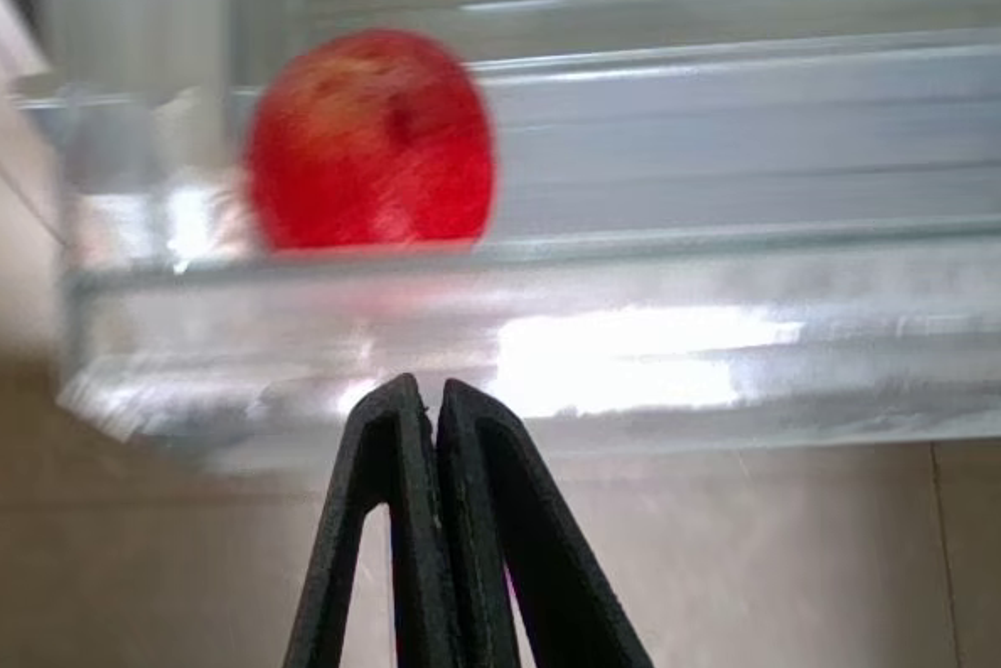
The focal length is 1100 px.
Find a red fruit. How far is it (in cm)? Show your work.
Pixel: (368, 140)
Edges: (247, 146), (494, 133)
Apparent span = √((494 − 247)² + (146 − 133)²) = 247 px
True span ≈ 7.2 cm
Depth = focal length × true span / apparent span = 1100 × 7.2 / 247 = 32.1 cm
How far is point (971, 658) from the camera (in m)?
1.145
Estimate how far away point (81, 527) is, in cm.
123.1
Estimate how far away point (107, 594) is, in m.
1.217
